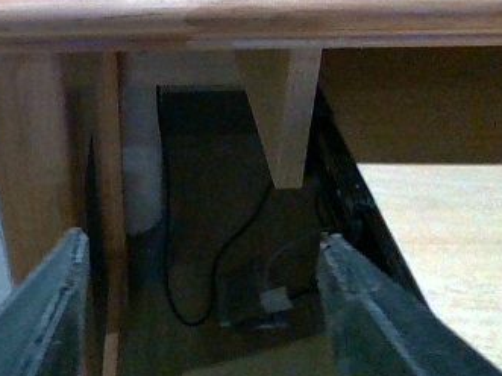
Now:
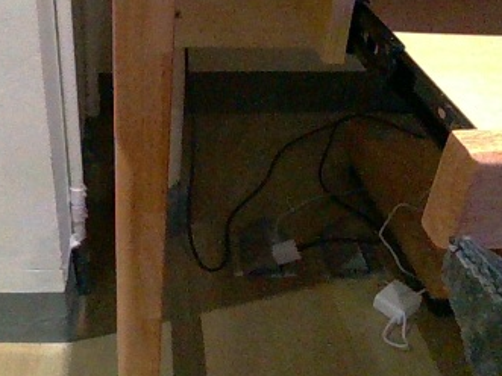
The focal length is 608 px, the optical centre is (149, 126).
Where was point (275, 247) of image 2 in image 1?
[264, 295]
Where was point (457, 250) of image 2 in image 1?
on the gripper
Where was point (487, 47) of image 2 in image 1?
[493, 195]
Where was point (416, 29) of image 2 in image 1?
[393, 163]
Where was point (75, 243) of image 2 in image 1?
hidden
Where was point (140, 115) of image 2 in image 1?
[35, 258]
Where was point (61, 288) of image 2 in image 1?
hidden
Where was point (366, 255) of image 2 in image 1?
hidden
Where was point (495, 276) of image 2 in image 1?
on the gripper
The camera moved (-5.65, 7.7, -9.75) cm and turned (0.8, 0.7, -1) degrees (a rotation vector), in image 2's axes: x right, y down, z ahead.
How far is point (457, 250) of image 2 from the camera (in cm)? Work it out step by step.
Match in image 1: it moves with the camera, so can't triangulate
Depth ≈ 9.8 cm
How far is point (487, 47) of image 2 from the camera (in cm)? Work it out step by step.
Match in image 1: (493, 195)
Lens distortion: small
Without the rotation = (493, 195) rotated by (-0.8, -0.7, 1) degrees = (483, 209)
Parallax in y = 209 - 47 = 162 px
Pixels from centre = 209 - 126 = 83 px
Depth = (focal length · move down - pixels from centre · move ahead) / parallax = (608 · 7.7 - 83 · (-9.75)) / 162 = (4681.6 - (-809.25)) / 162 = 5490.85 / 162 = 33.9 cm
